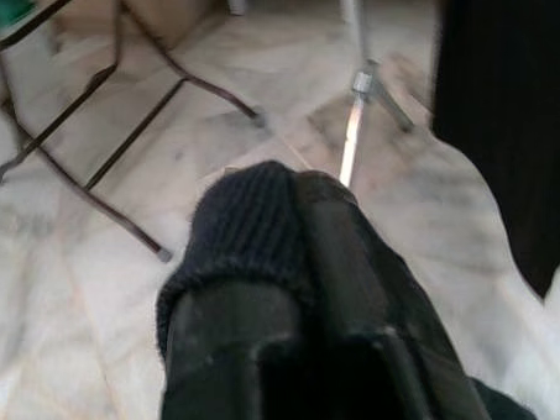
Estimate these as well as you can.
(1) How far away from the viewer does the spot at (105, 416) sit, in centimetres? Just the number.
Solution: 89.3
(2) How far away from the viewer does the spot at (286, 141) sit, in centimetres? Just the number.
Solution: 126.1
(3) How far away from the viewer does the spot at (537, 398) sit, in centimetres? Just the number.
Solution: 81.6
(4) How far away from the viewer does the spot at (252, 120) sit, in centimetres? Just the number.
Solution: 133.3
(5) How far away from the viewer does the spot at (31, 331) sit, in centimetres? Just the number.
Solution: 102.6
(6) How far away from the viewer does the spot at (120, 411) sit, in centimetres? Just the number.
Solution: 89.2
